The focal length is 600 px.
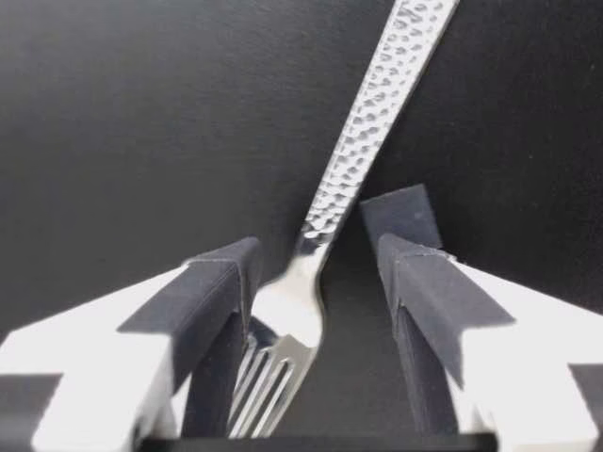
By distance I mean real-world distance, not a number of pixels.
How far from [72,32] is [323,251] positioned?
9.9 centimetres

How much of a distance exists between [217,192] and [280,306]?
0.128 feet

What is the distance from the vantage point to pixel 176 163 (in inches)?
7.03

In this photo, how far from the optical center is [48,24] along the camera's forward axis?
178 mm

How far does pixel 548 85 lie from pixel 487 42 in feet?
0.06

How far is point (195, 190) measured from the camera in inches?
7.05

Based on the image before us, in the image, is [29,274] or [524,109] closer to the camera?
[524,109]

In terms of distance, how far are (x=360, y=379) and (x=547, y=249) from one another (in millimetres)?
66

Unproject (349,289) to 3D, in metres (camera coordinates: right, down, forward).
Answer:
(0.008, 0.019, 0.174)

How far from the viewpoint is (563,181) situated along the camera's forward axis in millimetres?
152

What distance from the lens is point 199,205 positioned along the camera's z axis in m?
0.18

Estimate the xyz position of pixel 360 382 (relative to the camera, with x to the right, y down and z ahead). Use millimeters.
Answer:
(12, 48, 181)

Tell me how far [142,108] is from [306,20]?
0.183 feet

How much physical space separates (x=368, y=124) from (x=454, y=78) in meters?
0.03

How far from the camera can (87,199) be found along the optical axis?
0.623ft

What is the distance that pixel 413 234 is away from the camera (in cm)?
16.3

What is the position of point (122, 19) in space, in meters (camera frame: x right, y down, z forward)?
(-0.057, -0.059, 0.172)

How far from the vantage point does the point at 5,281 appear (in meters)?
0.21

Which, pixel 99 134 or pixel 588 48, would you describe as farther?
pixel 99 134

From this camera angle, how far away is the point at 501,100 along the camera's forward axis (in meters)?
0.15
